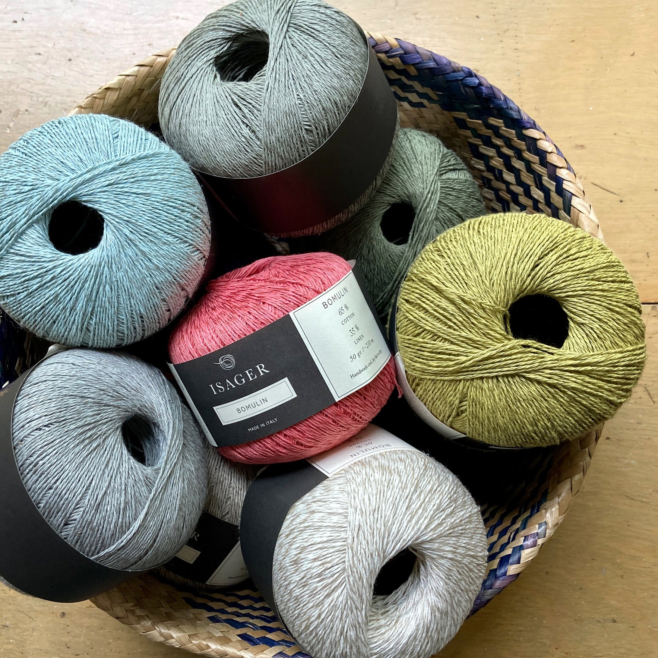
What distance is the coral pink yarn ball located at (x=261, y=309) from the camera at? 29 cm
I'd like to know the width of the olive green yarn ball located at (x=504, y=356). 8 cm
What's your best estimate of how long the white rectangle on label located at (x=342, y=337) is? 3 cm
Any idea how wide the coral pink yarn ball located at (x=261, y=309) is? 7 cm
